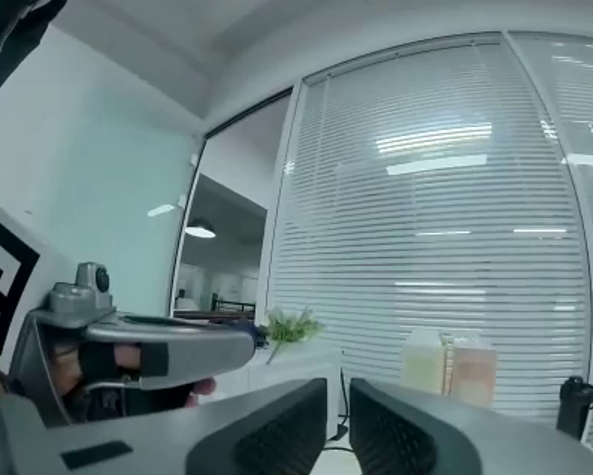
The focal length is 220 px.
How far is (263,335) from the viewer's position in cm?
53.6

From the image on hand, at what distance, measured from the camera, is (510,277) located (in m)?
0.434

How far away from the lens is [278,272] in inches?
35.70

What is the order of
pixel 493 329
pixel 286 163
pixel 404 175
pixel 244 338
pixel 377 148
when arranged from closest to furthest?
pixel 244 338 → pixel 493 329 → pixel 404 175 → pixel 377 148 → pixel 286 163

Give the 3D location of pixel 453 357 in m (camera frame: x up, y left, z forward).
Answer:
(-0.152, -0.198, 0.218)

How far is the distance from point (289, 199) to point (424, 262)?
0.622m

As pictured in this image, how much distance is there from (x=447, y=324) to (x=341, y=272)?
0.378 meters

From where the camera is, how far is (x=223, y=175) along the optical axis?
2.041 meters

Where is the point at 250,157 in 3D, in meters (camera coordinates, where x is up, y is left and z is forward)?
(0.790, 0.466, 2.248)

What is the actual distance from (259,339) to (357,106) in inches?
40.38

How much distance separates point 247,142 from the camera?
2.082 metres

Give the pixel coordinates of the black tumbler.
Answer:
(574, 408)

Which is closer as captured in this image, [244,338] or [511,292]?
[244,338]

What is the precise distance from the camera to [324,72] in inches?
44.90

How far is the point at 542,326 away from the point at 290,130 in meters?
1.264

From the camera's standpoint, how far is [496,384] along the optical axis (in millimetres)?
360

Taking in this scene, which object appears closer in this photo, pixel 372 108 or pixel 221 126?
pixel 372 108

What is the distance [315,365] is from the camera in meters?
0.447
